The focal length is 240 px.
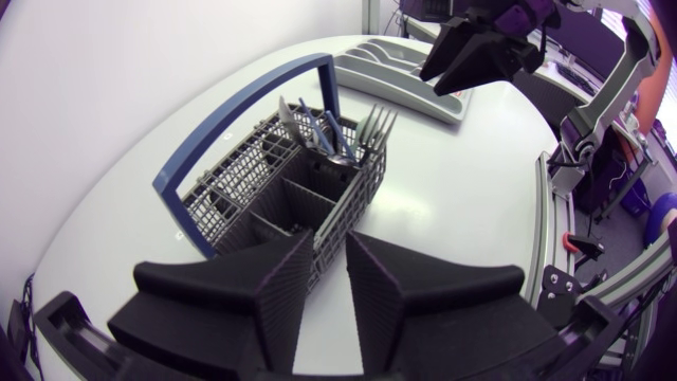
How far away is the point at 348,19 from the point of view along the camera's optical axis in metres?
1.109

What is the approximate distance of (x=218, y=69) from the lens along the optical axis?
2.168 feet

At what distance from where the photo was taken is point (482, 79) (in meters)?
0.189

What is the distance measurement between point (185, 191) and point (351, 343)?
0.370m

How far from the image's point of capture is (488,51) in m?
0.162

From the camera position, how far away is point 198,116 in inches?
21.33

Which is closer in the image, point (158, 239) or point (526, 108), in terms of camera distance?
point (158, 239)

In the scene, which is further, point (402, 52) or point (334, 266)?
point (402, 52)

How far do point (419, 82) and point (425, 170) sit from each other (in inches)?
9.85

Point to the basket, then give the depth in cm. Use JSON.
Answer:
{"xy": [277, 181], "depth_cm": 24.6}

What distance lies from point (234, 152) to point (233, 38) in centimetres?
59.7

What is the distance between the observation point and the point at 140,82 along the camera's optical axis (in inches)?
17.86

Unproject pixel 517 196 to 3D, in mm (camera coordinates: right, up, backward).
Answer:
(346, -44, -337)

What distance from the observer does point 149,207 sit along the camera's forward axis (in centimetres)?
36.1

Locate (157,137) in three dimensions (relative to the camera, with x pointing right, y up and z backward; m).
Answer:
(-0.446, 0.092, -0.503)

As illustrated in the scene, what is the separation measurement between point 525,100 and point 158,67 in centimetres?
110.4

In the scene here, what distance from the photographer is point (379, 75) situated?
56.6 cm

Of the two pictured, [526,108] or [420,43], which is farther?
[420,43]
